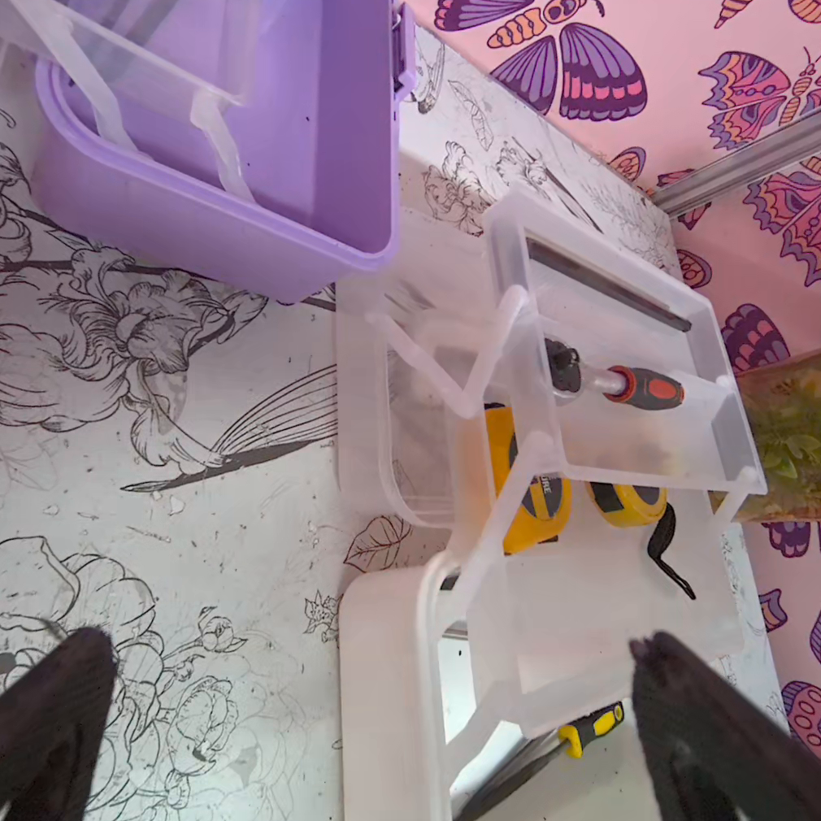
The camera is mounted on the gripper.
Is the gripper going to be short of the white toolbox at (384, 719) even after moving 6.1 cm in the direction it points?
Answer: yes
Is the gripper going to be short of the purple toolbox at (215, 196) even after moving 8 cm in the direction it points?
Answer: yes
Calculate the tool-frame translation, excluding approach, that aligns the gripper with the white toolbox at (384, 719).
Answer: right: 0.3 cm, down: 15.2 cm
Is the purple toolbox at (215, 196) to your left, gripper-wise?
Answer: yes
